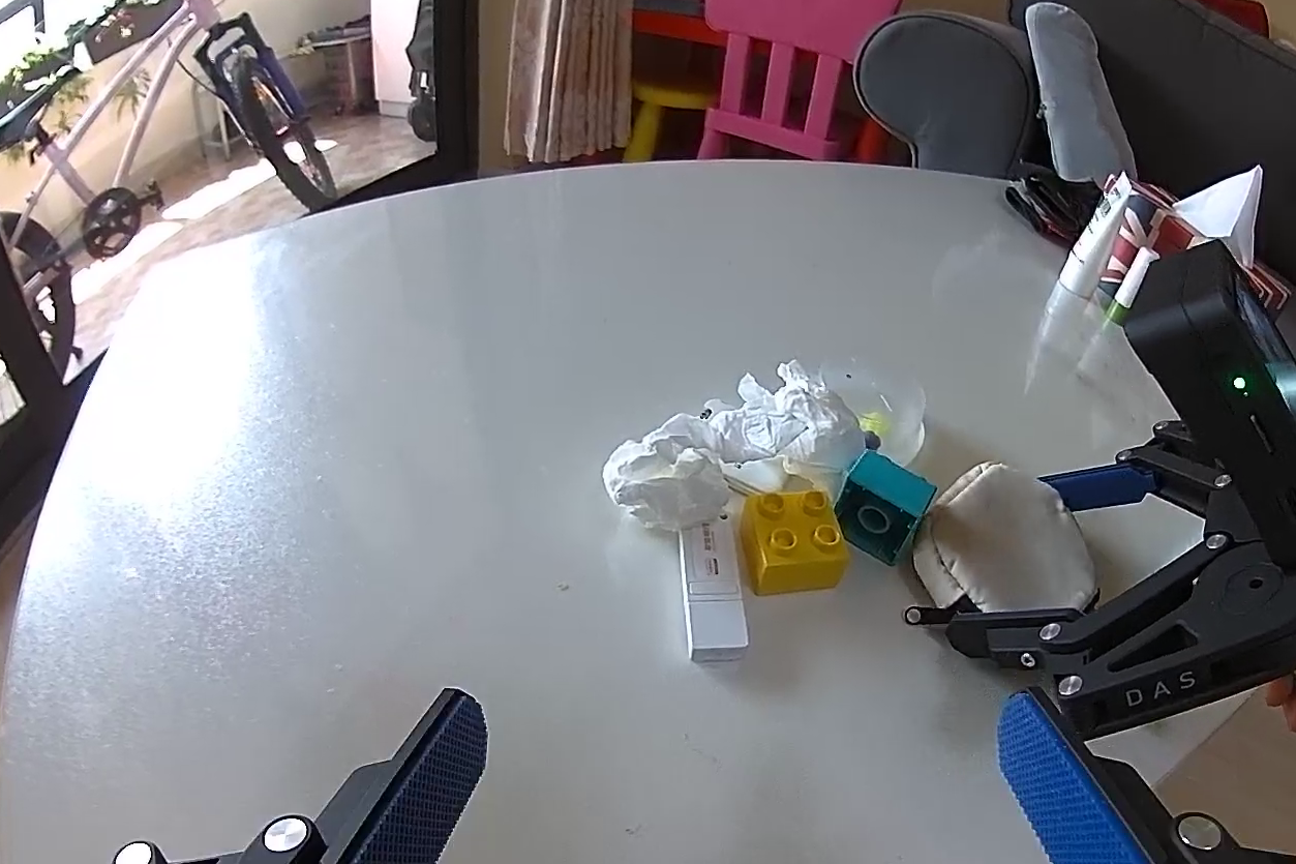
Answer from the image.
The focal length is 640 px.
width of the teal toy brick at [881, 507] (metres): 0.030
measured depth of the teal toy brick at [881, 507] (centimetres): 22.9
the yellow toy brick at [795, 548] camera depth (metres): 0.219
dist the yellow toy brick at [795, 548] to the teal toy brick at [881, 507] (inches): 1.4
